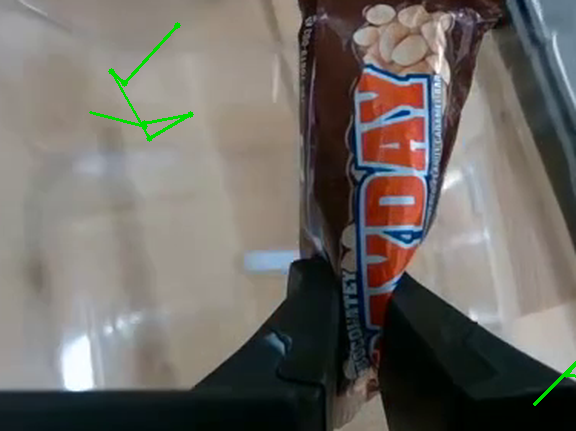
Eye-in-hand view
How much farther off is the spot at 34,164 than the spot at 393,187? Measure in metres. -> Roughly 0.16 m
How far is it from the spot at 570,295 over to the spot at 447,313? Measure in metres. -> Roughly 0.23 m
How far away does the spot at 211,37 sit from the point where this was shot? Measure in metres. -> Roughly 0.27 m
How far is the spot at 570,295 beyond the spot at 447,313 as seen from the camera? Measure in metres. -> Roughly 0.19 m
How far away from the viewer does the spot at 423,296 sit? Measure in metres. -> Roughly 0.09 m
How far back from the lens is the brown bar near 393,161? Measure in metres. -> Roughly 0.08 m
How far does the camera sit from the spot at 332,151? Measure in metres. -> Roughly 0.08 m
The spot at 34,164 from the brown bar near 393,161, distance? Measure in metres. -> Roughly 0.21 m
